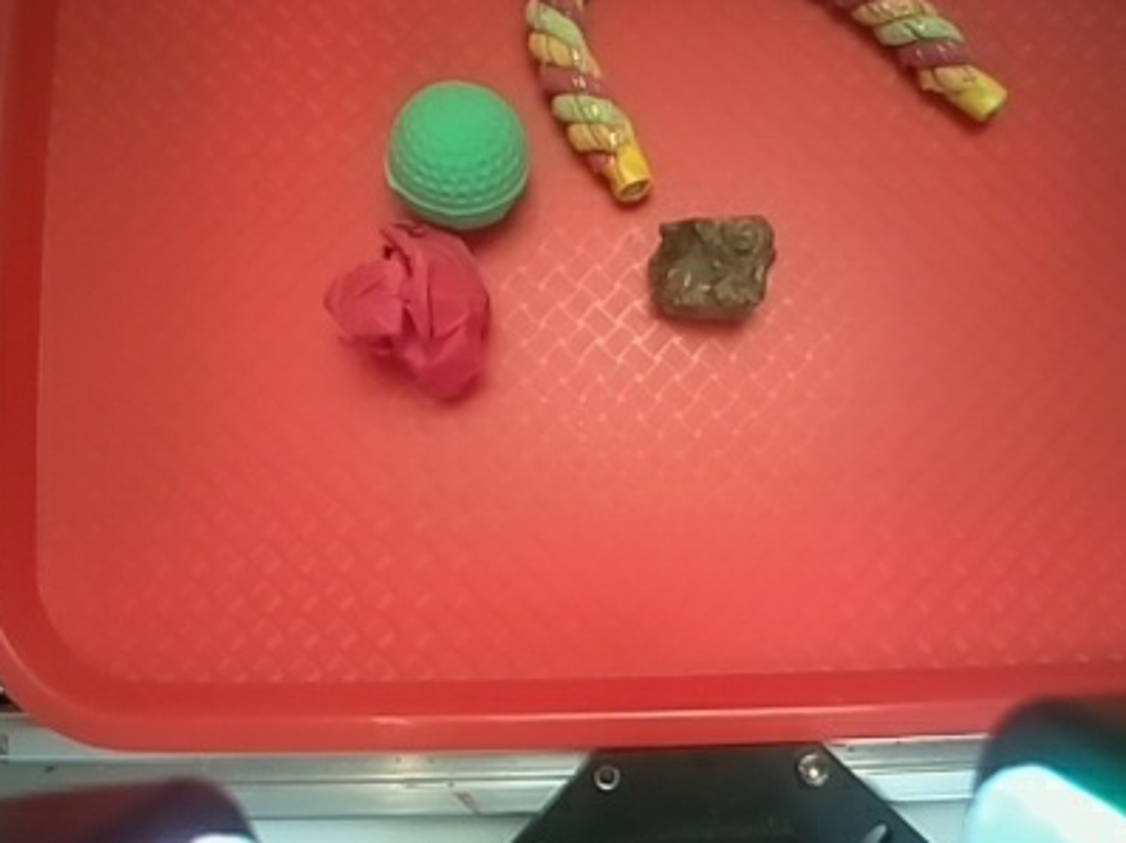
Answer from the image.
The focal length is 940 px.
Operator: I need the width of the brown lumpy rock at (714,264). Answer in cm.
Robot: Width-wise, the brown lumpy rock at (714,264) comes in at 3.5 centimetres.
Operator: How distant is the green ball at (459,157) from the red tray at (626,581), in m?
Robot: The real-world distance between the red tray at (626,581) and the green ball at (459,157) is approximately 0.127 metres.
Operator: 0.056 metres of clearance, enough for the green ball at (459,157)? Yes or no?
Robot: yes
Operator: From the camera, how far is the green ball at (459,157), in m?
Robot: The green ball at (459,157) lies at roughly 0.250 metres from the camera.
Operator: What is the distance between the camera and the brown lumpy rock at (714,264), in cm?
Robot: The estimated depth of the brown lumpy rock at (714,264) from the camera is 26.1 centimetres.
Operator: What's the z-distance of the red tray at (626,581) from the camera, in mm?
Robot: In this image, the depth of the red tray at (626,581) is roughly 276 millimetres.
